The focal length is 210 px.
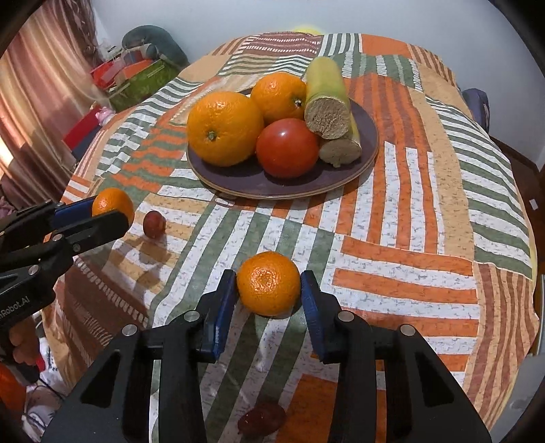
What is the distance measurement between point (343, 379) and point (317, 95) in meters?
0.15

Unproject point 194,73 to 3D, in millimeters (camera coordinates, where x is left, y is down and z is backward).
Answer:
(169, -355, -377)

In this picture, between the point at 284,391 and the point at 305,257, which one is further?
the point at 305,257

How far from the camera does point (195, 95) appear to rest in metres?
0.30

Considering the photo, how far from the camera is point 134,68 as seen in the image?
0.92 meters

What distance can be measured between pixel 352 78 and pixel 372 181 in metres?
0.23

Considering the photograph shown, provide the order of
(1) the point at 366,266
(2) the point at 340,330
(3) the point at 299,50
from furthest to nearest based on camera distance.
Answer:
(3) the point at 299,50, (1) the point at 366,266, (2) the point at 340,330

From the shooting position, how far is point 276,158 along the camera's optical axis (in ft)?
0.48

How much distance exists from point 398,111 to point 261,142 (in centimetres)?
19.0

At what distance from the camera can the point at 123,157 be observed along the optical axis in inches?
9.96

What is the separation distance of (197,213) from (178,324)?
0.11m

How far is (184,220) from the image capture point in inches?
6.60

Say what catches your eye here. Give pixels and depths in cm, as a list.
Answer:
- glossy tomato [286, 147]: 14.1 cm

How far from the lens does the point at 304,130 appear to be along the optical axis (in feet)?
0.46

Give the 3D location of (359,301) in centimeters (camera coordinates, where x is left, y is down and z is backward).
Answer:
(-5.8, 4.7, -11.7)

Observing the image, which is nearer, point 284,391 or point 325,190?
point 284,391

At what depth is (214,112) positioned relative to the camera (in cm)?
14.0

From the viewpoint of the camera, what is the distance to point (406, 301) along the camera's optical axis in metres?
0.11
